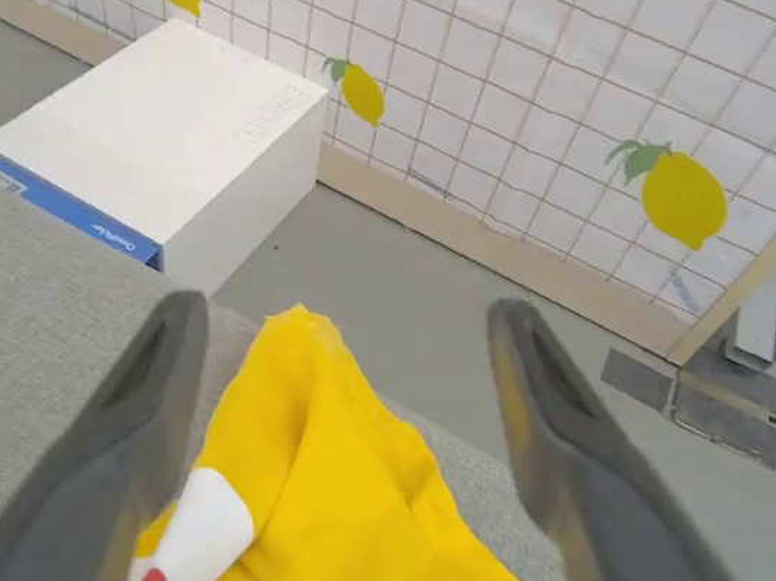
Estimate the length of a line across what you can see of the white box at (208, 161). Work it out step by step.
Actual span ≈ 27.4 cm
Edges: (68, 85), (292, 207)
Span in pixels = √((292 − 68)² + (207 − 85)²) = 255 px
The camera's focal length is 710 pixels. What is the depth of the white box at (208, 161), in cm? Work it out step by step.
Distance from the camera = focal length × actual span ÷ span in pixels = 710 × 27.4 ÷ 255 = 76.3 cm
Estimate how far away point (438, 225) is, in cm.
83.0
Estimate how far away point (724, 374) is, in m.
0.789
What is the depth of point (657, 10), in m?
0.565
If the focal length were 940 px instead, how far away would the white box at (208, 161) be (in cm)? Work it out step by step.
Distance from the camera = focal length × actual span ÷ span in pixels = 940 × 27.4 ÷ 255 = 101.0 cm
